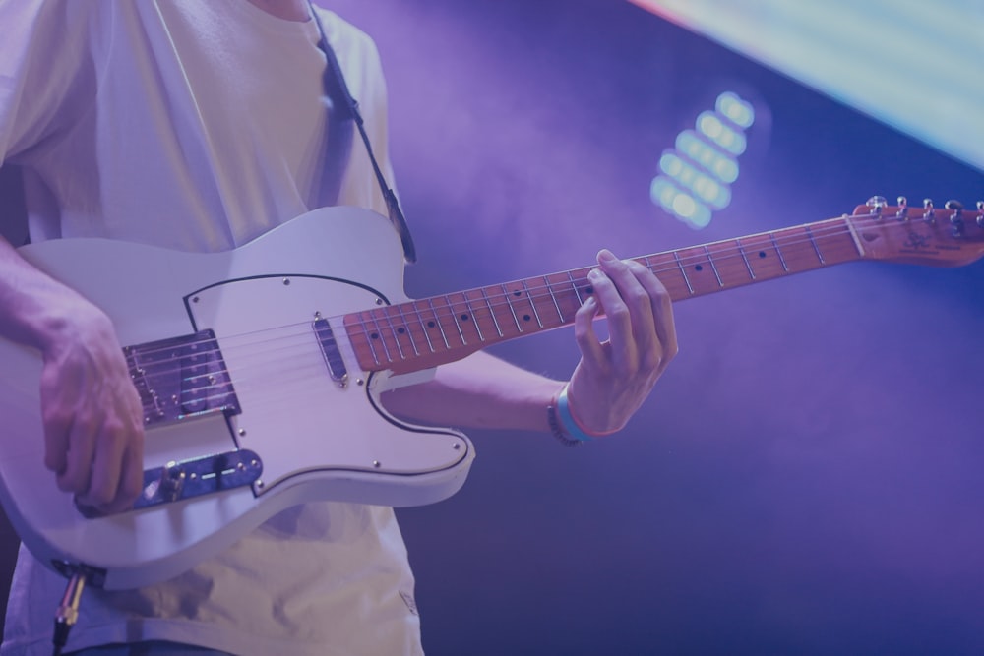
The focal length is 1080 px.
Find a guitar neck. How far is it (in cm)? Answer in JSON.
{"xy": [573, 287], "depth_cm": 103.6}
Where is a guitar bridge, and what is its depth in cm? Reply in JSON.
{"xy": [181, 378], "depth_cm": 85.3}
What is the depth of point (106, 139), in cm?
96.6
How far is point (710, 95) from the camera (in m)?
1.402
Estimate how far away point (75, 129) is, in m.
0.975
